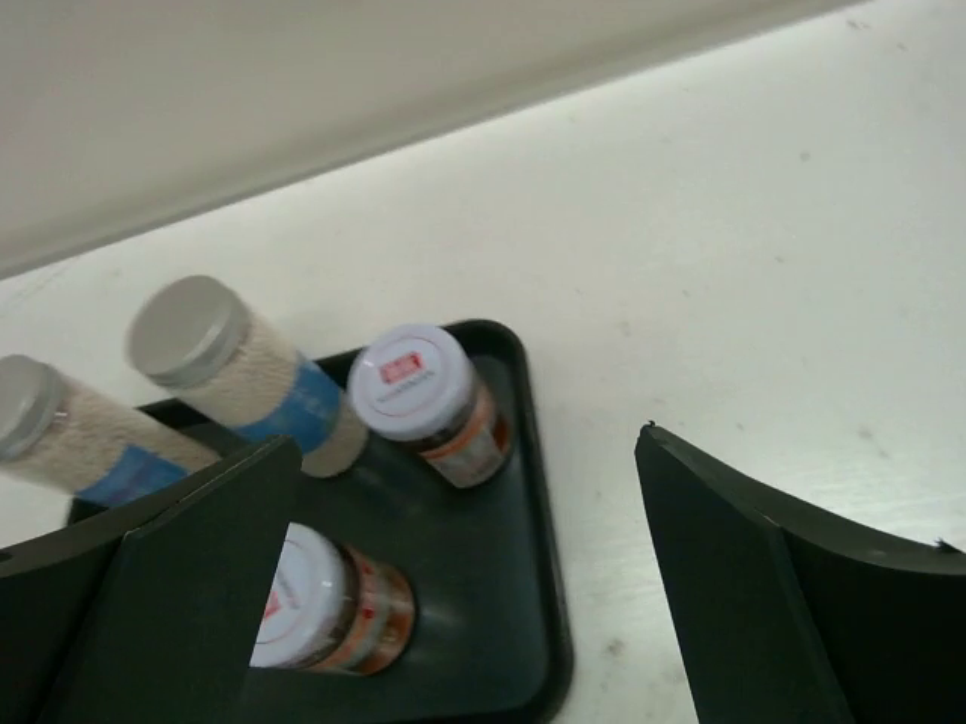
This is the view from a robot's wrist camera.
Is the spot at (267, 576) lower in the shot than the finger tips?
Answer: yes
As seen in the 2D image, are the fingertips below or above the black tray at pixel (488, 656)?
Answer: above
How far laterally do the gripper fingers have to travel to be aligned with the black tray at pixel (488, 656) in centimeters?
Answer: 0.6 right
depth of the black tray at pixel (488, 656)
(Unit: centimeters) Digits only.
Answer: 30.9
